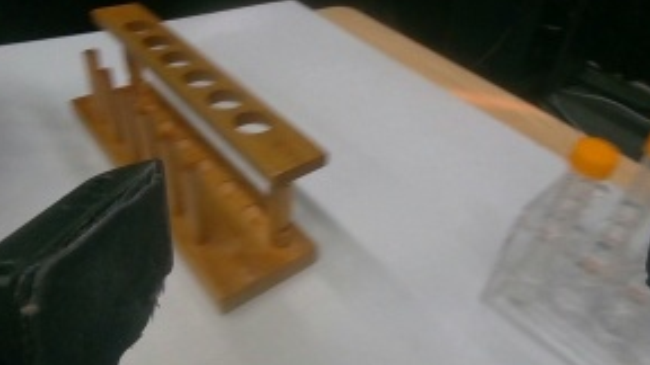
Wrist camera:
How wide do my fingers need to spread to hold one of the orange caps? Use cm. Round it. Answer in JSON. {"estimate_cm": 2}
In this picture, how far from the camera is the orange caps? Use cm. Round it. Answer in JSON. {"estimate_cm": 23}
